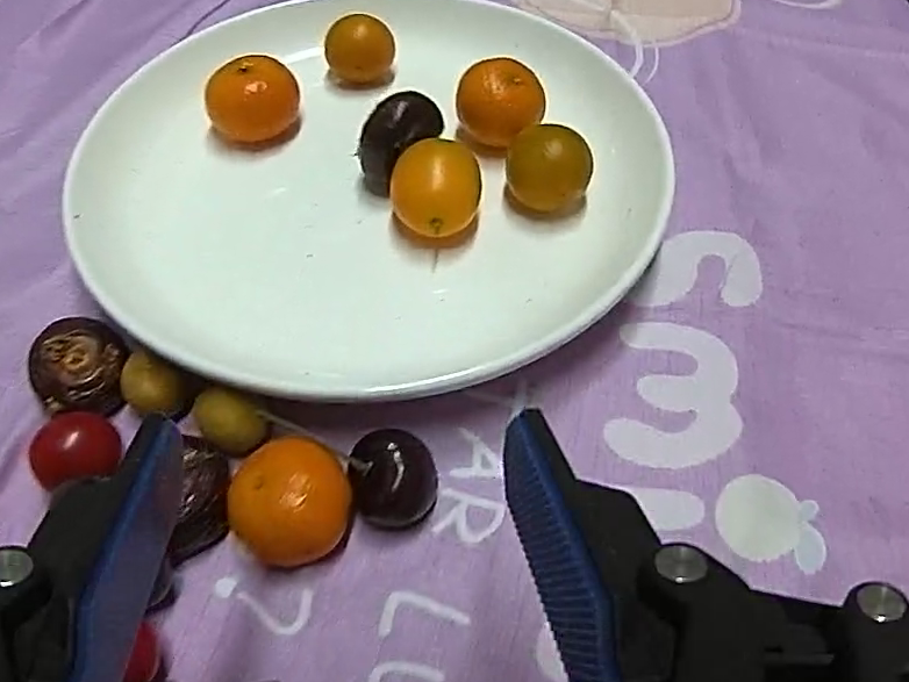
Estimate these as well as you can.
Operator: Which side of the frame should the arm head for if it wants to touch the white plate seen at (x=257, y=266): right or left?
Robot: left
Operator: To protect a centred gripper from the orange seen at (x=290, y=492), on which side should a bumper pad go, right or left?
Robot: left
